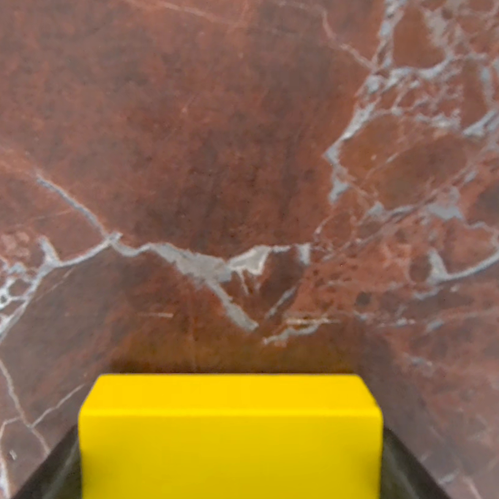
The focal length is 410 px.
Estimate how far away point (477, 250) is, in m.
0.093
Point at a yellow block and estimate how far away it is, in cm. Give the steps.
Pixel: (229, 465)
Edge pixels: (81, 464), (379, 466)
Size in pixels = sqrt((379 - 81)**2 + (466 - 464)**2) = 298 px
Real size ~ 5.9 cm
Distance from the camera = focal length * real size / size in pixels = 410 * 5.9 / 298 = 8.1 cm
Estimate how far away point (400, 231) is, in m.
0.093
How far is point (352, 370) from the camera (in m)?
0.096
